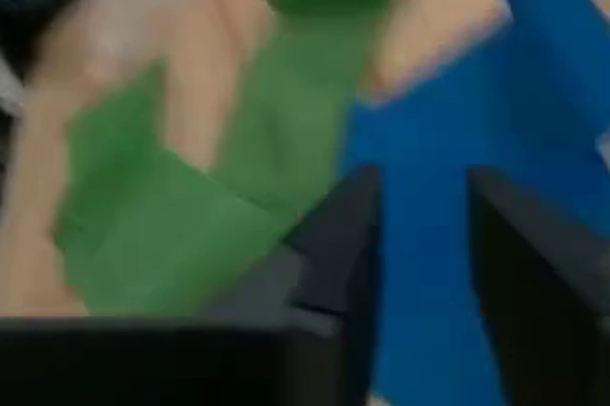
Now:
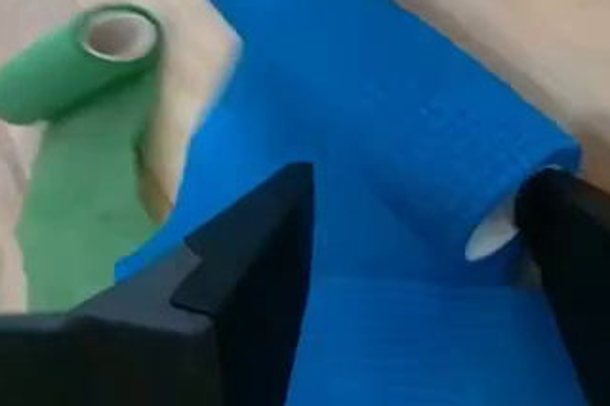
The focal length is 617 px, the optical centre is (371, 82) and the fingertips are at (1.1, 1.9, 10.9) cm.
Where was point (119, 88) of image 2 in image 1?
[357, 1]
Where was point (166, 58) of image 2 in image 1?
out of view
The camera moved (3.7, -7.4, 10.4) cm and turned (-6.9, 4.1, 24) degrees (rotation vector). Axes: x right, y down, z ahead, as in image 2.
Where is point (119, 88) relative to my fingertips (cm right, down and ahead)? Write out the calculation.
Match in image 1: (357, 1)
Lens distortion: small
With the camera's turn undone = (357, 1) rotated by (6.9, -4.1, -24) degrees = (265, -52)
Shift in x = 265 - 119 = 146 px
Pixels from centre = 265 - 371 = -106 px
Depth = (focal length * move right - pixels from centre * move ahead) / shift = (617 * 3.7 - (-106) * 10.4) / 146 = (2282.9 - (-1102.4)) / 146 = 3385.3 / 146 = 23.2 cm
Right of the camera = (x - centre x) * depth / focal length = (119 - 371) * 23.2 / 617 = -9.5 cm
Down from the camera = (y - centre y) * depth / focal length = (88 - 82) * 23.2 / 617 = 0.2 cm
Offset = (right, down, depth) - fingertips = (-9.5, 0.2, 23.2) - (1.1, 1.9, 10.9) = (-10.6, -1.7, 12.3) cm
If I closed now, would that point be between the fingertips? no
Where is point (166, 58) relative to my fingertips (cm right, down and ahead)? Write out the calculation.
Match in image 1: out of view, so can't triangulate
Depth ≈ 20.8 cm
Right of the camera = (x - centre x) * depth / focal length = (166 - 371) * 20.8 / 617 = -6.9 cm
Down from the camera = (y - centre y) * depth / focal length = (58 - 82) * 20.8 / 617 = -0.8 cm
Offset = (right, down, depth) - fingertips = (-6.9, -0.8, 20.8) - (1.1, 1.9, 10.9) = (-8.0, -2.7, 9.9) cm
If I closed now, would that point be between the fingertips? no
